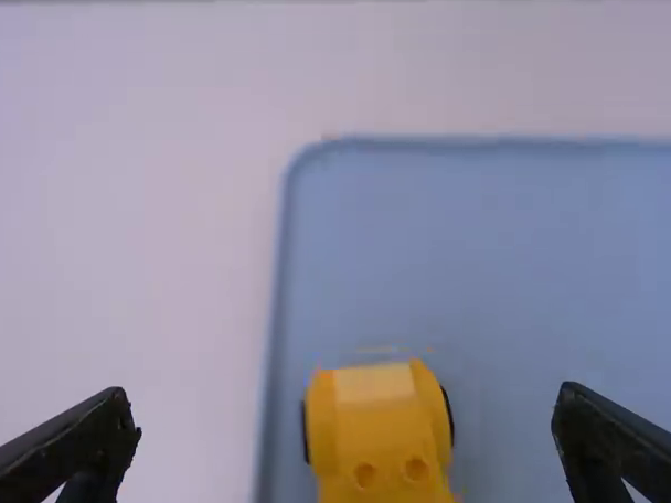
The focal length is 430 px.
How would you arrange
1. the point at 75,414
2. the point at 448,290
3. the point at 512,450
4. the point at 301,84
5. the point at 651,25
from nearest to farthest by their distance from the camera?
the point at 75,414
the point at 512,450
the point at 448,290
the point at 301,84
the point at 651,25

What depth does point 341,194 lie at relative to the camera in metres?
0.266

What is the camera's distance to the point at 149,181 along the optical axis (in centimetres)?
27.9

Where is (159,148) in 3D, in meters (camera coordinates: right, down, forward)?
(-0.118, -0.069, 0.291)

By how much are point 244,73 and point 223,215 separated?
121 mm

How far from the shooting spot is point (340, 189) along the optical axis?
0.879 feet

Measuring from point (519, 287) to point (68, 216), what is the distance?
27.4cm

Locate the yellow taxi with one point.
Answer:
(383, 427)

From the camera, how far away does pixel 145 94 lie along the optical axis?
1.024ft

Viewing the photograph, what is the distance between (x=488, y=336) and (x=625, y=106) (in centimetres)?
20.4

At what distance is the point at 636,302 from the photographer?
235 mm

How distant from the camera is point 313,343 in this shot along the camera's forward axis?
230mm

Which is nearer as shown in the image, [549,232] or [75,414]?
[75,414]

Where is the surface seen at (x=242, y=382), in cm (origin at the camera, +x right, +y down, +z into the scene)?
(-4.8, 6.8, 22.5)

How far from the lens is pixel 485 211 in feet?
0.854

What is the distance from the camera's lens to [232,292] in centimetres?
24.6

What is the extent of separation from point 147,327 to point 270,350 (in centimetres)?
7.1

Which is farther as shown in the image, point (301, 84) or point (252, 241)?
point (301, 84)
